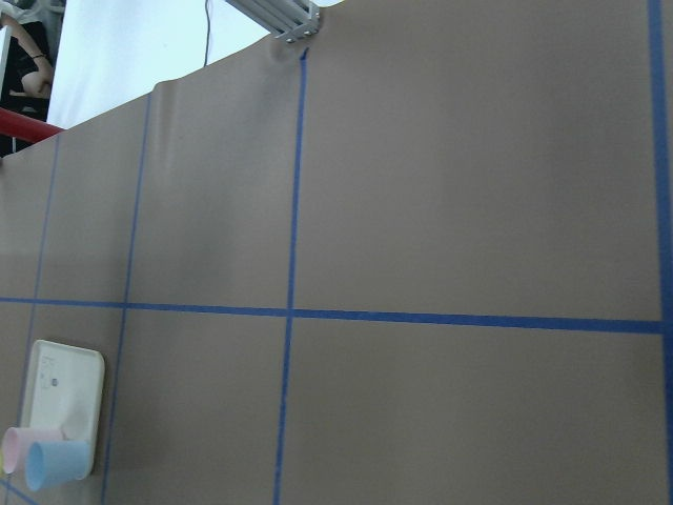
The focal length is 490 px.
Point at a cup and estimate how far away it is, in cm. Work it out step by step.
Pixel: (55, 463)
Opposite edges: (57, 442), (58, 484)
Span in pixels = sqrt((58 - 57)**2 + (484 - 442)**2) = 42 px
True span ~ 6.6 cm
Depth = focal length * true span / span in pixels = 490 * 6.6 / 42 = 77.0 cm
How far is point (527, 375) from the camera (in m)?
0.419
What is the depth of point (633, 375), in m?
0.371
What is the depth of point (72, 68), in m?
1.445
